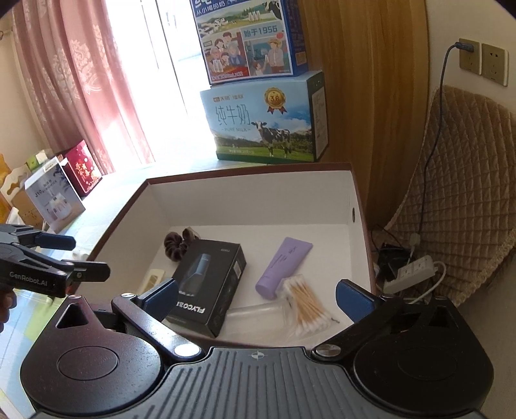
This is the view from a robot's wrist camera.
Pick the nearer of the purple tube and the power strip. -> the purple tube
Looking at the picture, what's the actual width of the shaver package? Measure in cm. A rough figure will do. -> approx. 9 centimetres
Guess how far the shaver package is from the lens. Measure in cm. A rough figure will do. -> approx. 29 centimetres
